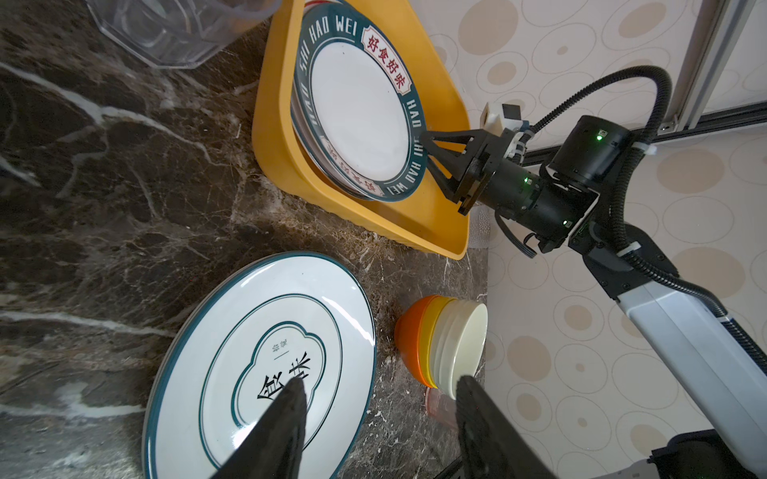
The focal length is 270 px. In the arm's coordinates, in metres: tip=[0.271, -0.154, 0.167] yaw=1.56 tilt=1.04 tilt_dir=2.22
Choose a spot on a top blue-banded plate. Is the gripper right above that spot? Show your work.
Top blue-banded plate: at (283, 321)
Spot straight below the gripper: (208, 337)
Error right in the image: about 0.062 m
Error up in the image: about -0.001 m
Image right, in the arm's axes = (cos(yaw), sin(yaw)) = (cos(1.56), sin(1.56)) = (0.011, 1.000)
Image up, in the arm's axes = (-sin(yaw), cos(yaw)) = (-1.000, 0.011)
Move = error right * image right + error up * image up = 0.062 * (0.011, 1.000) + (-0.001) * (-1.000, 0.011) = (0.002, 0.062) m
Goal = tip + move = (0.271, -0.154) + (0.002, 0.062) = (0.273, -0.092) m
Length of the move = sqrt(0.002^2 + 0.062^2) = 0.062 m
Lined up (within 0.02 m)? 0.062 >= 0.02, so no
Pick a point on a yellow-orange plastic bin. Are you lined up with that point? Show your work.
Yellow-orange plastic bin: at (422, 222)
Spot straight below the gripper: (208, 337)
Error right in the image: about 0.325 m
Error up in the image: about 0.112 m
Image right, in the arm's axes = (cos(yaw), sin(yaw)) = (cos(1.56), sin(1.56)) = (0.011, 1.000)
Image up, in the arm's axes = (-sin(yaw), cos(yaw)) = (-1.000, 0.011)
Move = error right * image right + error up * image up = 0.325 * (0.011, 1.000) + 0.112 * (-1.000, 0.011) = (-0.108, 0.326) m
Goal = tip + move = (0.271, -0.154) + (-0.108, 0.326) = (0.163, 0.172) m
Length of the move = sqrt((-0.108)^2 + 0.326^2) = 0.343 m
Lined up (within 0.02 m)? 0.343 >= 0.02, so no
